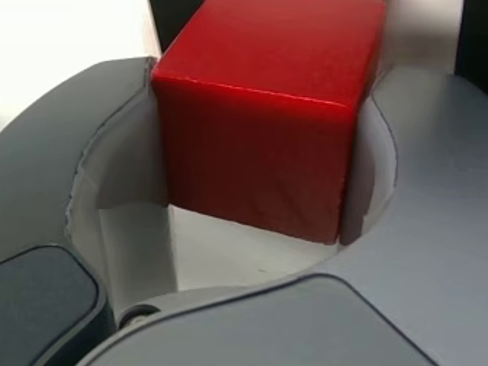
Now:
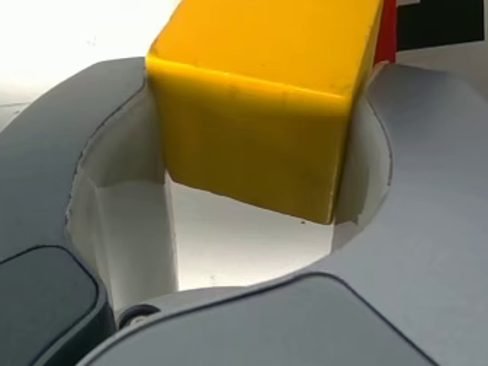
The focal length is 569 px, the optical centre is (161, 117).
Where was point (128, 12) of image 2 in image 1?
hidden
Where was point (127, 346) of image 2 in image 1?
on the gripper
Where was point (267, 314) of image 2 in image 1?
on the gripper
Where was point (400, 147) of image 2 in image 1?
on the gripper
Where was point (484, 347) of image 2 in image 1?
on the gripper
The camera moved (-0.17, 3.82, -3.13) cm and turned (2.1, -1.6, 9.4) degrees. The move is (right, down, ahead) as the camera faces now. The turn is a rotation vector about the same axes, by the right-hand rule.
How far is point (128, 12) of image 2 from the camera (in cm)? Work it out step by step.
Match in image 1: hidden, so can't triangulate
Depth by eye ≈ 21.9 cm
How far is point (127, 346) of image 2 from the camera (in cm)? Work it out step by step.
Match in image 1: it moves with the camera, so can't triangulate
Depth by eye ≈ 5.9 cm
